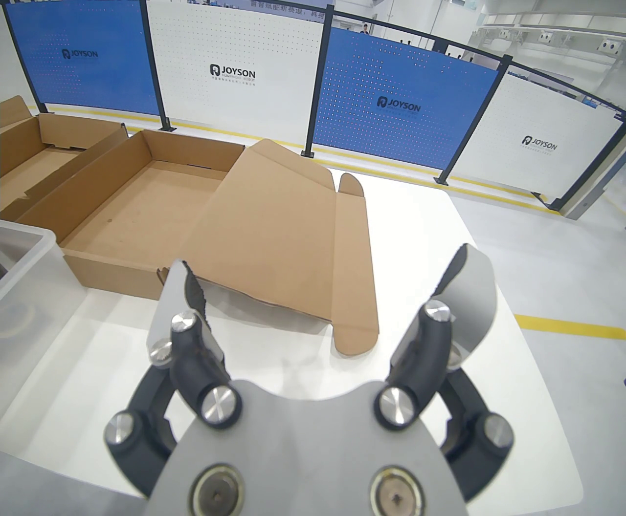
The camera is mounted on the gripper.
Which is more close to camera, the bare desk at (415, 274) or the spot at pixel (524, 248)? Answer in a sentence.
The bare desk at (415, 274) is closest.
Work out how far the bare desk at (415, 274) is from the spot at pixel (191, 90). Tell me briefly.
~2.66 meters
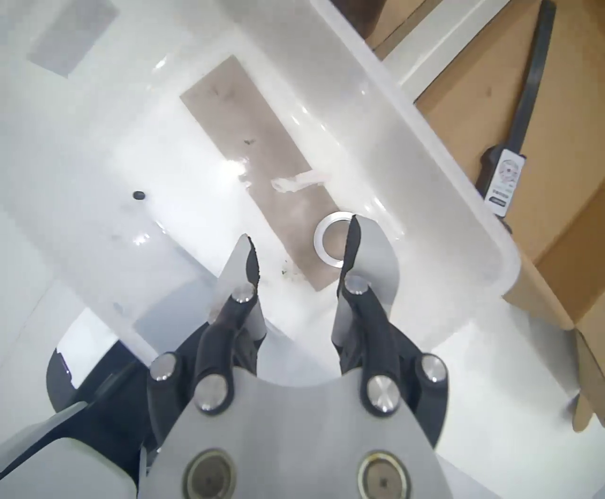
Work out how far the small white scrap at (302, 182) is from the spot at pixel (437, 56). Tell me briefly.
~0.16 meters
